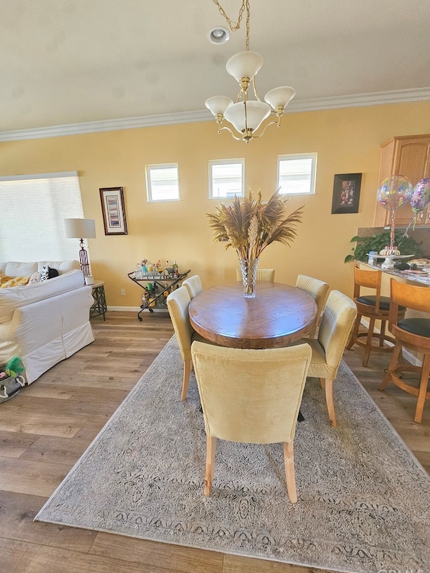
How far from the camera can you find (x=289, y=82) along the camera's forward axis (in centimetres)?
276

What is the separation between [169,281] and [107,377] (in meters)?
1.84

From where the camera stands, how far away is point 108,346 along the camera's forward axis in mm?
2942

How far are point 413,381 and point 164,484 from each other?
2.23m

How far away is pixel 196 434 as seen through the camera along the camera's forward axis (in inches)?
63.6

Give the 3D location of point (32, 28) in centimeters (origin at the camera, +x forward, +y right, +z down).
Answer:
(203, -155, -220)

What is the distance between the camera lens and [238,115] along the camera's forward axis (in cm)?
166

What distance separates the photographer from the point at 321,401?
1.91m

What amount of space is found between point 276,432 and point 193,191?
342cm

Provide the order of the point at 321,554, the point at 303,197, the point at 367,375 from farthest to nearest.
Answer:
the point at 303,197
the point at 367,375
the point at 321,554

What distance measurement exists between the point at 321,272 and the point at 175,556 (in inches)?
136

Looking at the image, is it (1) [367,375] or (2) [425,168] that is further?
(2) [425,168]

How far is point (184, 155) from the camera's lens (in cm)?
358

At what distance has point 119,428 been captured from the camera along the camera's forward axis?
1684 mm

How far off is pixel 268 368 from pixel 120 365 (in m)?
2.10

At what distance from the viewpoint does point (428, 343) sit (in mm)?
1556

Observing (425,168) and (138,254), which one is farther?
(138,254)

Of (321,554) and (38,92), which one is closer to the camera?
(321,554)

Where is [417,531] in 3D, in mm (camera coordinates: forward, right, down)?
(1048, 933, 1132)

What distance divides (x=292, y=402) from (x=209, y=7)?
9.33 ft

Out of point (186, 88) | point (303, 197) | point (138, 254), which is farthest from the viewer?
point (138, 254)

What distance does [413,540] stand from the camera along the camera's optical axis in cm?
102

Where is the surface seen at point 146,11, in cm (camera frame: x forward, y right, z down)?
(187, -54, -217)
